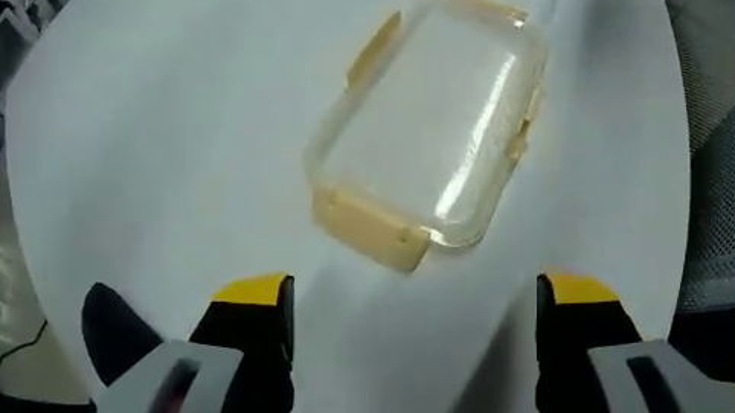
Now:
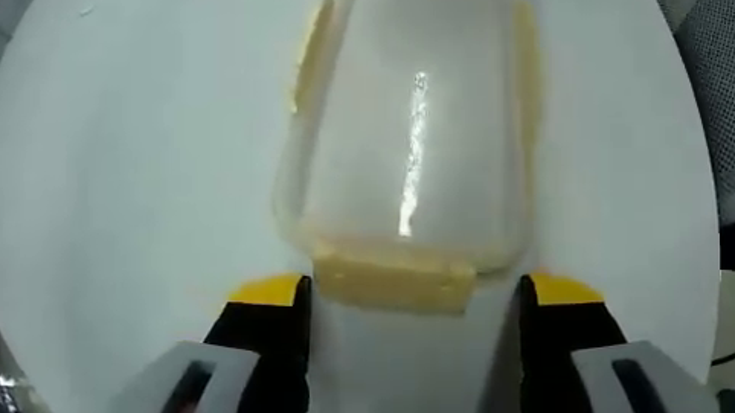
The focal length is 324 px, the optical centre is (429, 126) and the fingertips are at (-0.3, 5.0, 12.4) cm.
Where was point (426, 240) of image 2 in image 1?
[402, 204]
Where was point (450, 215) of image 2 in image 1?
[429, 193]
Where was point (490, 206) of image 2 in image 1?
[462, 196]
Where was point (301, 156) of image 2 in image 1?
[339, 120]
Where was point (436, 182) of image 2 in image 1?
[429, 167]
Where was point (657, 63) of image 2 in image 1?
[662, 136]
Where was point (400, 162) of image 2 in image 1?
[409, 146]
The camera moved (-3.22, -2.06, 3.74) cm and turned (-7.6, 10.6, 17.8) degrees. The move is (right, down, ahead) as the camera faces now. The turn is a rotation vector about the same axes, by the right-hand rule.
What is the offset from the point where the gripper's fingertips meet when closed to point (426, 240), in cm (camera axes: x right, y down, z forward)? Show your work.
In image 1: (402, 204)
Lens distortion: small
With the camera's turn undone = (402, 204) rotated by (7.6, -10.6, -17.8) degrees = (361, 175)
Parallax in x = 361 - 426 = -65 px
Pixels from centre = 361 - 429 = -68 px
Depth = (focal length · move right - pixels from centre · move ahead) / parallax = (324 · (-3.22) - (-68) · 3.74) / (-65) = (-1043.28 - (-254.32)) / (-65) = -788.96 / (-65) = 12.1 cm
Right of the camera ≈ -0.1 cm
Down from the camera ≈ 4.5 cm
From the fingertips = (right, down, depth) - fingertips = (-0.1, 4.5, 12.1) - (-0.3, 5.0, 12.4) = (0.2, -0.5, -0.3) cm
If I closed now, would that point be between the fingertips? yes
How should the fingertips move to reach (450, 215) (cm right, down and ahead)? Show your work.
In image 1: (429, 193)
Lens distortion: small
With the camera's turn undone = (429, 193) rotated by (7.6, -10.6, -17.8) degrees = (384, 156)
Parallax in x = 384 - 450 = -66 px
Pixels from centre = 384 - 429 = -45 px
Depth = (focal length · move right - pixels from centre · move ahead) / parallax = (324 · (-3.22) - (-45) · 3.74) / (-66) = (-1043.28 - (-168.3)) / (-66) = -874.98 / (-66) = 13.3 cm
Right of the camera = (x - centre x) · depth / focal length = (450 - 429) · 13.3 / 324 = 0.9 cm
Down from the camera = (y - centre y) · depth / focal length = (215 - 126) · 13.3 / 324 = 3.7 cm
From the fingertips = (right, down, depth) - fingertips = (0.9, 3.7, 13.3) - (-0.3, 5.0, 12.4) = (1.2, -1.3, 0.9) cm
If I closed now, would that point be between the fingertips? maybe
